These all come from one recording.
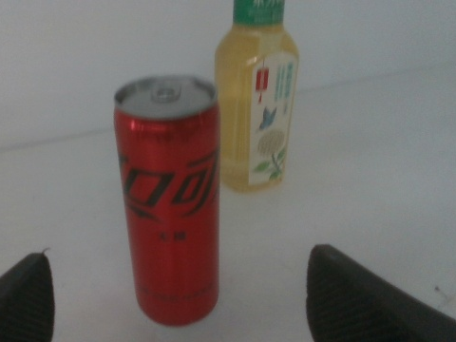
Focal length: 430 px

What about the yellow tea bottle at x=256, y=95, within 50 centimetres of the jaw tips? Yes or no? yes
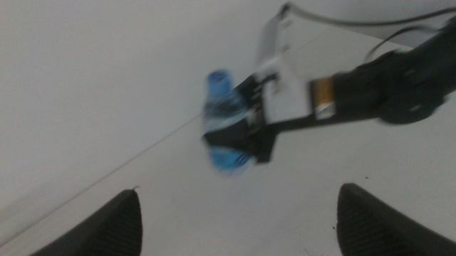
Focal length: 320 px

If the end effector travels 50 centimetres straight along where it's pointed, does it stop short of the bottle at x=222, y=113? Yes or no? no
